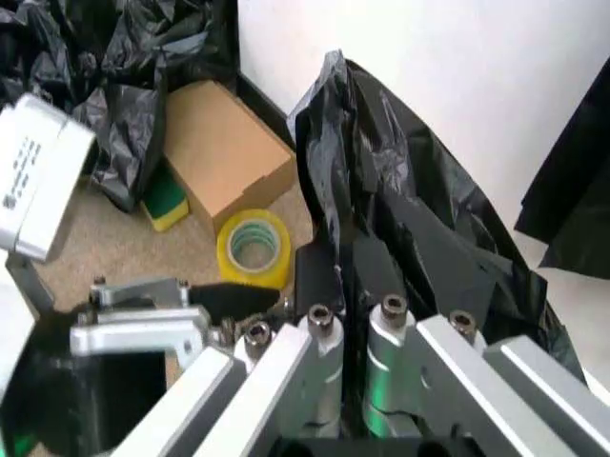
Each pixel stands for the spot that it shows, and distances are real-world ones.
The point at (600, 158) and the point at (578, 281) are 150 mm apart.
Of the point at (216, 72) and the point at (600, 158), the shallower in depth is the point at (600, 158).
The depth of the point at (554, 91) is 309 mm.
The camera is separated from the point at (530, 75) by 320 mm.
